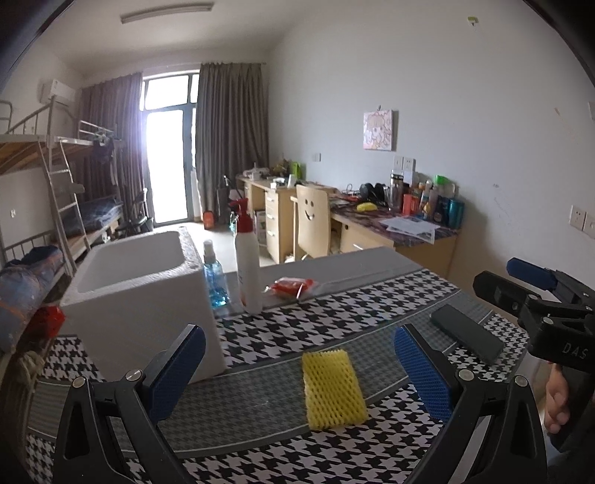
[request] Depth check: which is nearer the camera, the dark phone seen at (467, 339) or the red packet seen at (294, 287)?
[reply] The dark phone is closer.
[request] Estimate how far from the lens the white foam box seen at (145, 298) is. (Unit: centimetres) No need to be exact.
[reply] Approximately 18 cm.
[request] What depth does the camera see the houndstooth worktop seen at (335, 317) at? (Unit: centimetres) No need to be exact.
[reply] The camera is 40 cm from the houndstooth worktop seen at (335, 317).
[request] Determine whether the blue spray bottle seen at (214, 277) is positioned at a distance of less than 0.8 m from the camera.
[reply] Yes.
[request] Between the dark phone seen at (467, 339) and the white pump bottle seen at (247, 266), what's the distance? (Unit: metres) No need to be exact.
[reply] Roughly 0.40 m.
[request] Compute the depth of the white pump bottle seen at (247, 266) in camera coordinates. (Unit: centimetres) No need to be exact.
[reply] 36 cm or so.
